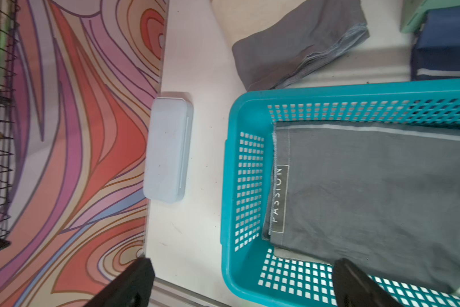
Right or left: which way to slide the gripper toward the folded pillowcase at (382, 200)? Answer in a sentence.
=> For alignment with the folded pillowcase at (382, 200), the direction of travel is right.
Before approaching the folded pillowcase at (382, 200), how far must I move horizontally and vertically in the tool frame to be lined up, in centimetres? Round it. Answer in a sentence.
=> To center the folded pillowcase at (382, 200) on the tool axis, the gripper moves 21cm to the right and 9cm down.
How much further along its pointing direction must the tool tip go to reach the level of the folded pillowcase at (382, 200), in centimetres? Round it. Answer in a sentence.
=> In the pointing direction, the distance still to close between the jaws and the folded pillowcase at (382, 200) is 16cm.
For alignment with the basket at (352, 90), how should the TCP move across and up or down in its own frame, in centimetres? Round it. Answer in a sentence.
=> To center the basket at (352, 90) on the tool axis, the gripper moves 13cm to the right and 6cm up.
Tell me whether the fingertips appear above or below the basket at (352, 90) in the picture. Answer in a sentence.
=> The fingertips appear below the basket at (352, 90) in the picture.
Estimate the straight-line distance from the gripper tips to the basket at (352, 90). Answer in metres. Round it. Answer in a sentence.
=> Measured at the fingertips, my distance to the basket at (352, 90) is 0.22m.
